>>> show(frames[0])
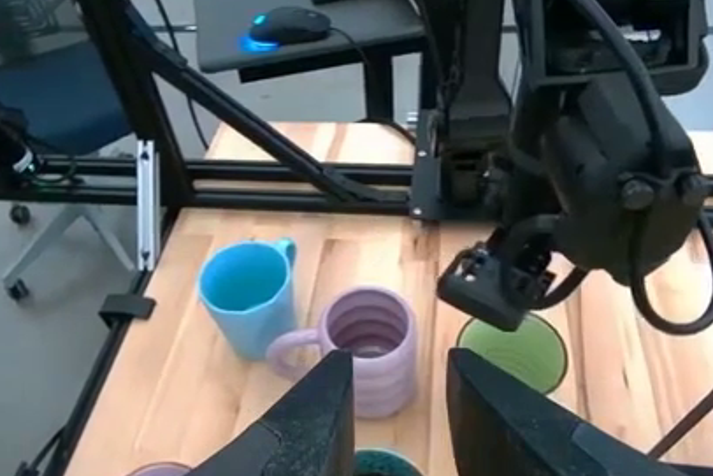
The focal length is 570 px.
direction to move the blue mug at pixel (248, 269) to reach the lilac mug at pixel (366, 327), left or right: right
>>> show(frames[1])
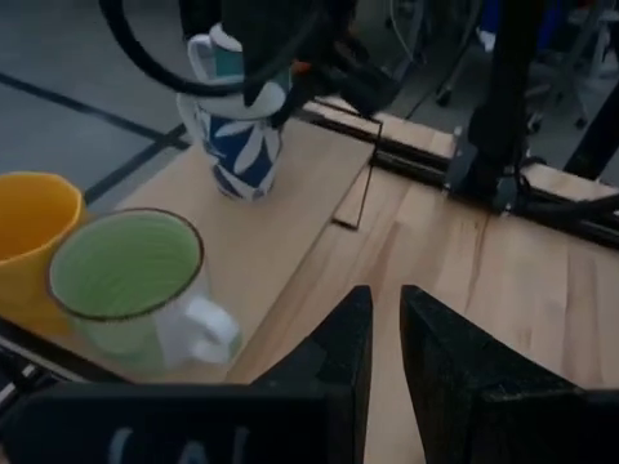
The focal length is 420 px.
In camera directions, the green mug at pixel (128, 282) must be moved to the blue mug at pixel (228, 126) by 44 mm to the right, 130 mm up and 86 mm forward.
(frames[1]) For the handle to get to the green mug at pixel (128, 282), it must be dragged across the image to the left.
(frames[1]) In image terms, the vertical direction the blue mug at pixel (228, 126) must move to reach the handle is down.
